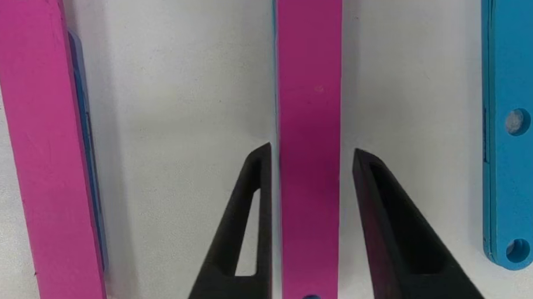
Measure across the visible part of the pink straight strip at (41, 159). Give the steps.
Physical size: about 2.1 cm
Endpoints: (15, 165), (84, 152)
Size in the image = sqrt((84 - 15)^2 + (165 - 152)^2) = 70 px
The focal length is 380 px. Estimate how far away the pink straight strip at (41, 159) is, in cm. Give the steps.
Distance from the camera = focal length * physical size / size in the image = 380 * 2.1 / 70 = 11.4 cm
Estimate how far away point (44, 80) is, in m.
0.11
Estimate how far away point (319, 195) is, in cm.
12.5
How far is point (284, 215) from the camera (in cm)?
12.7
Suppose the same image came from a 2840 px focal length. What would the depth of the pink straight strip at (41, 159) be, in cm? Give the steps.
Distance from the camera = focal length * physical size / size in the image = 2840 * 2.1 / 70 = 85.2 cm
